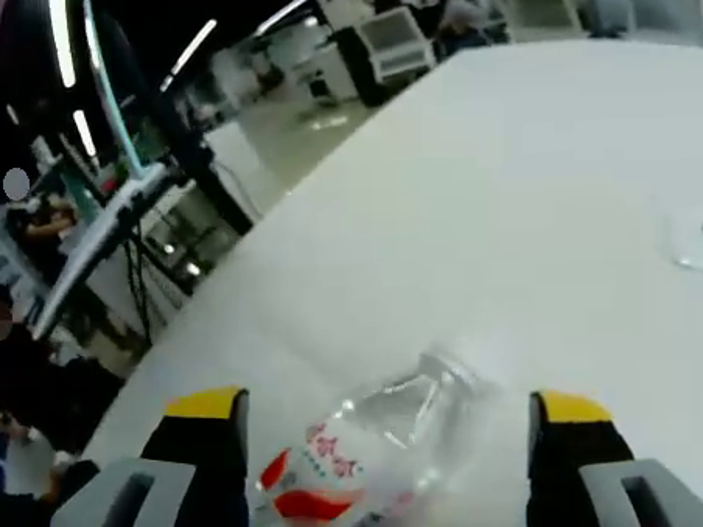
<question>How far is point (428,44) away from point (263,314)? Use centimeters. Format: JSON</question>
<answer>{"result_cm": 236.8}</answer>
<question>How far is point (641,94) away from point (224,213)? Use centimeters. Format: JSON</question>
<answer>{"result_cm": 65.6}</answer>
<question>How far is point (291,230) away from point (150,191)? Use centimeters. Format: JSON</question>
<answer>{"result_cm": 17.3}</answer>
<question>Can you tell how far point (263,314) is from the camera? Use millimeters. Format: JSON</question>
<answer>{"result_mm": 293}</answer>
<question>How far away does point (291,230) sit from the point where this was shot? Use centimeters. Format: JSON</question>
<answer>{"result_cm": 37.7}</answer>
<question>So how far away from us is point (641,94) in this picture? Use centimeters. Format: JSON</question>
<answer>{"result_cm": 24.7}</answer>
